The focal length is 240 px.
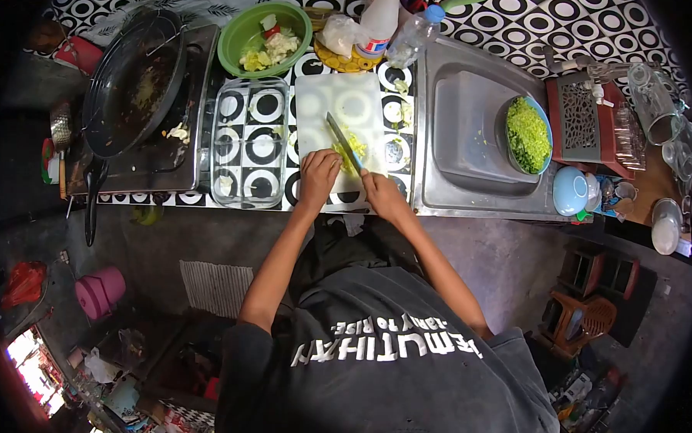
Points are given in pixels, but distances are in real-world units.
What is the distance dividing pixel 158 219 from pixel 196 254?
0.367m

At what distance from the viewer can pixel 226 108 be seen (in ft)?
1.562

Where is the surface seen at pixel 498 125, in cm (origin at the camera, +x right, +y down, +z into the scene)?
(37.8, -22.3, 46.5)

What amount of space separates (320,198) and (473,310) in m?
0.364

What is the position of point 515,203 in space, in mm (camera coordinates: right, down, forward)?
(530, -38, 602)

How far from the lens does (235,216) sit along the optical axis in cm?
133.9

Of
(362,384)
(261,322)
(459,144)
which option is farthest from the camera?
(459,144)

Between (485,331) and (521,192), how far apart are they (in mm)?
539

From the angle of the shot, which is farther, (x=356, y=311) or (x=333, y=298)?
(x=333, y=298)

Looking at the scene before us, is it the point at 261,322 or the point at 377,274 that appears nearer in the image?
the point at 261,322

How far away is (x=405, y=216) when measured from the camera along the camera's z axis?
1.287 ft

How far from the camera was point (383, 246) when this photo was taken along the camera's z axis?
56.4cm

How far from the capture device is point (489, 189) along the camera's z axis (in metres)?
0.587

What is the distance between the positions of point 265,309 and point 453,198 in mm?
501

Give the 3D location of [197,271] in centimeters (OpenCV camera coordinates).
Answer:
(-99.2, 36.9, 132.7)

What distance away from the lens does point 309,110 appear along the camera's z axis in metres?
0.501

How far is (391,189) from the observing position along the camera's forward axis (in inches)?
16.16

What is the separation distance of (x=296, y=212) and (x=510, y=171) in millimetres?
584

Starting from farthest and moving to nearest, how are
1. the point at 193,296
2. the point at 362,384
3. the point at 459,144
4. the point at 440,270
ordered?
the point at 193,296
the point at 459,144
the point at 440,270
the point at 362,384

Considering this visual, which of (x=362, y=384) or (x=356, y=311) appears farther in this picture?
(x=356, y=311)

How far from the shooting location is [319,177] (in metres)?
0.470

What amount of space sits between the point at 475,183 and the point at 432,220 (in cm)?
84.8

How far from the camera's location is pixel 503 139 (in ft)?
1.546
